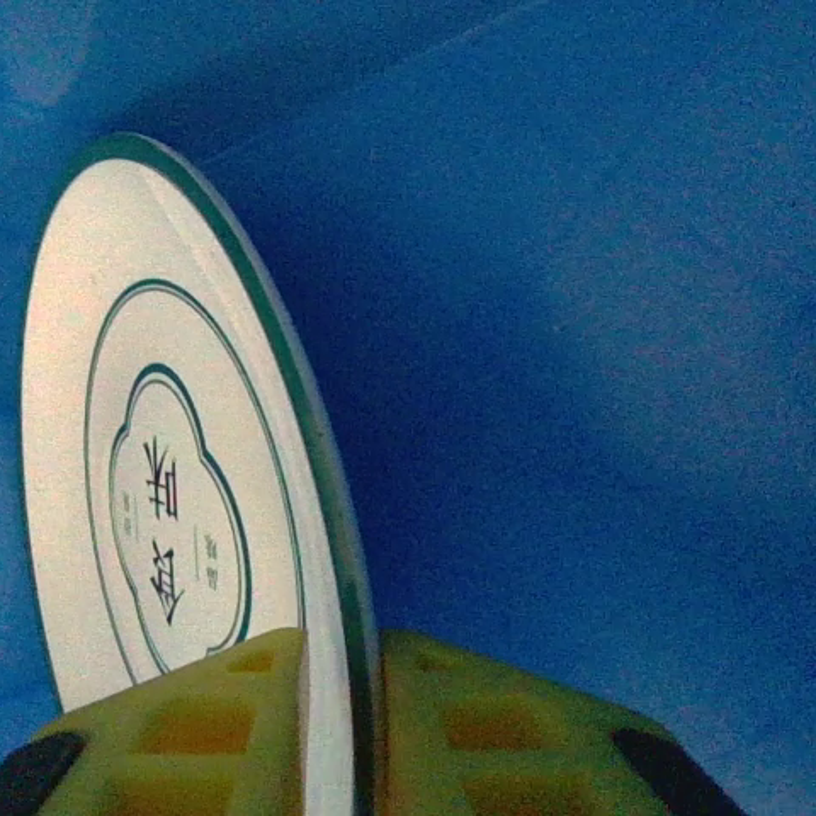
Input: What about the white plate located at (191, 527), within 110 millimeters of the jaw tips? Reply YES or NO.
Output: YES
